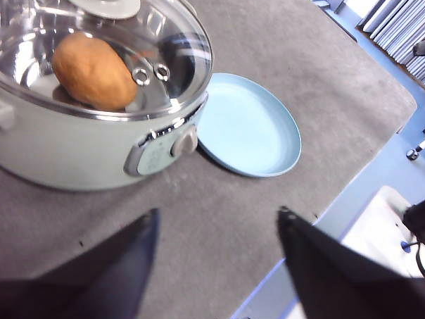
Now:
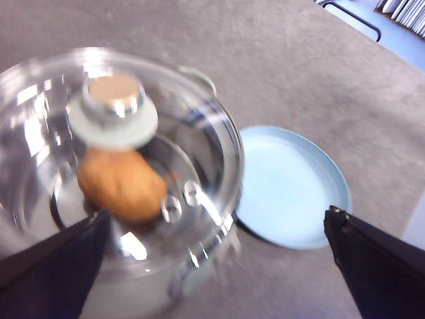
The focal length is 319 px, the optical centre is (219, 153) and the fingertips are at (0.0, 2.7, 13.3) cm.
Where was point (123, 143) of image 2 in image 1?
[104, 14]
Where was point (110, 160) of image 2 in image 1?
[87, 45]
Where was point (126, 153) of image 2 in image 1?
[104, 43]
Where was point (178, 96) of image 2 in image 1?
[166, 21]
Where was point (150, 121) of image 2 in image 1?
[132, 5]
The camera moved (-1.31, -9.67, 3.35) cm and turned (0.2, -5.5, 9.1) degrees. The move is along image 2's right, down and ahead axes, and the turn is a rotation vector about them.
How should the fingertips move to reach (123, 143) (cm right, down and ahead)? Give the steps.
Same point in image 1: (104, 14)
Lens distortion: small
Corrected for the turn = (104, 14) rotated by (-0.2, 5.5, -9.1) degrees = (118, 37)
Parallax in y = 37 − 143 = -106 px
Pixels from centre = 37 − 153 = -116 px
Depth = (focal length × move down − pixels from centre × move ahead) / parallax = (319 × (-9.67) − (-116) × 3.35) / (-106) = (-3084.73 − (-388.6)) / (-106) = -2696.13 / (-106) = 25.4 cm
Right of the camera = (x − centre x) × depth / focal length = (123 − 219) × 25.4 / 319 = -7.6 cm
Down from the camera = (y − centre y) × depth / focal length = (143 − 153) × 25.4 / 319 = -0.8 cm
From the fingertips = (right, down, depth) − fingertips = (-7.6, -0.8, 25.4) − (0.0, 2.7, 13.3) = (-7.6, -3.5, 12.1) cm
If I closed now, would that point be between the fingertips? no
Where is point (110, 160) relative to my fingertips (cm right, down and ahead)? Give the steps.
Same point in image 1: (87, 45)
Lens distortion: small
Corrected for the turn = (87, 45) rotated by (-0.2, 5.5, -9.1) degrees = (107, 69)
Parallax in y = 69 − 160 = -91 px
Pixels from centre = 69 − 153 = -84 px
Depth = (focal length × move down − pixels from centre × move ahead) / parallax = (319 × (-9.67) − (-84) × 3.35) / (-91) = (-3084.73 − (-281.4)) / (-91) = -2803.33 / (-91) = 30.8 cm
Right of the camera = (x − centre x) × depth / focal length = (110 − 219) × 30.8 / 319 = -10.5 cm
Down from the camera = (y − centre y) × depth / focal length = (160 − 153) × 30.8 / 319 = 0.7 cm
From the fingertips = (right, down, depth) − fingertips = (-10.5, 0.7, 30.8) − (0.0, 2.7, 13.3) = (-10.5, -2.0, 17.5) cm
If I closed now, would that point be between the fingertips? no
